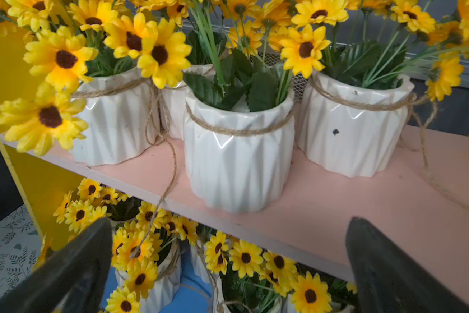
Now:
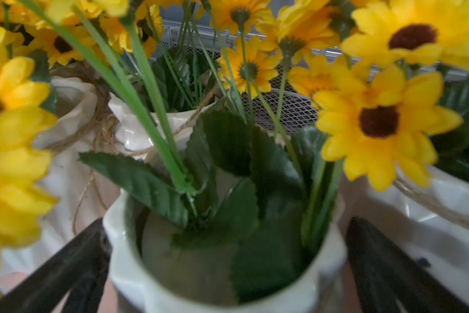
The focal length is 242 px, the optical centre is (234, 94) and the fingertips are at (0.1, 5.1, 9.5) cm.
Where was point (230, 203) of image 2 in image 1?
[242, 86]
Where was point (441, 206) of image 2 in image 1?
[341, 99]
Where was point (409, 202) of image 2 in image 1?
[328, 101]
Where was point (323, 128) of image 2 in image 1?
[284, 56]
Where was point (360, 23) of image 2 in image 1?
[298, 9]
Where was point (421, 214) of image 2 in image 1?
[333, 106]
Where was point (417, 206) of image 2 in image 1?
[332, 102]
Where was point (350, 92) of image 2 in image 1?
[294, 38]
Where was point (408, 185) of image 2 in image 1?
[328, 93]
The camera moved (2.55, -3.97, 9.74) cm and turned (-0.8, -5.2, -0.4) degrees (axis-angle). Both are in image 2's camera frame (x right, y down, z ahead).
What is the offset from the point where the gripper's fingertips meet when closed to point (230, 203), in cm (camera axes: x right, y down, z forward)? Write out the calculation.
Match in image 1: (242, 86)
Lens distortion: small
Corrected for the turn = (242, 86) rotated by (0.8, 5.2, 0.4) degrees = (264, 83)
Parallax in y = 83 - 203 = -120 px
Pixels from centre = 83 - 94 = -11 px
Depth = (focal length × move down - pixels from centre × move ahead) / parallax = (242 × (-3.97) - (-11) × 9.74) / (-120) = (-960.74 - (-107.14)) / (-120) = -853.6 / (-120) = 7.1 cm
Right of the camera ≈ -0.1 cm
Down from the camera ≈ 3.0 cm
Offset = (right, down, depth) - fingertips = (-0.1, 3.0, 7.1) - (0.1, 5.1, 9.5) = (-0.2, -2.1, -2.4) cm
Between the fingers? no
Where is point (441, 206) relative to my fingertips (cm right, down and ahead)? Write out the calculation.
Match in image 1: (341, 99)
Lens distortion: small
Corrected for the turn = (341, 99) rotated by (0.8, 5.2, 0.4) degrees = (368, 97)
Parallax in y = 97 - 206 = -109 px
Pixels from centre = 97 - 94 = 3 px
Depth = (focal length × move down - pixels from centre × move ahead) / parallax = (242 × (-3.97) - 3 × 9.74) / (-109) = (-960.74 - 29.22) / (-109) = -989.96 / (-109) = 9.1 cm
Right of the camera ≈ 7.8 cm
Down from the camera ≈ 3.9 cm
Offset = (right, down, depth) - fingertips = (7.8, 3.9, 9.1) - (0.1, 5.1, 9.5) = (7.7, -1.2, -0.4) cm
Between the fingers? no
